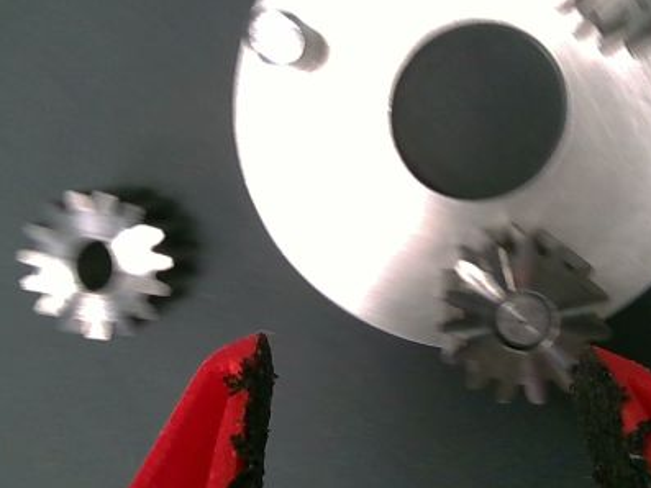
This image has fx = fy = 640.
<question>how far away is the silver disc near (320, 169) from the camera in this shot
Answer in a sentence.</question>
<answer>The silver disc near (320, 169) has a depth from the camera of 17.7 centimeters.</answer>
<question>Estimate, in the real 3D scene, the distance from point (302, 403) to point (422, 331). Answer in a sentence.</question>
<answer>Between point (302, 403) and point (422, 331), the distance is 4.3 centimeters.</answer>
